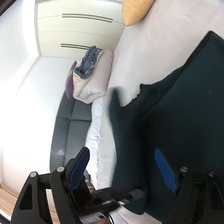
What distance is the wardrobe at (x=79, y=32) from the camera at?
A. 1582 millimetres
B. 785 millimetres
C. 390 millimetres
A
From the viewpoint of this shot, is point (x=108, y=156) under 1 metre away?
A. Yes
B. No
A
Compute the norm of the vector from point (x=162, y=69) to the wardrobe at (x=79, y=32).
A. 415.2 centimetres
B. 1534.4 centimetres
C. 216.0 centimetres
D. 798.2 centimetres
C
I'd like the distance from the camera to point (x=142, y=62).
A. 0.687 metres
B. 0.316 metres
B
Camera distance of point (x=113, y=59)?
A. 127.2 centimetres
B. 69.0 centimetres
A
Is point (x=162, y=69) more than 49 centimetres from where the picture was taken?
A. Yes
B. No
B
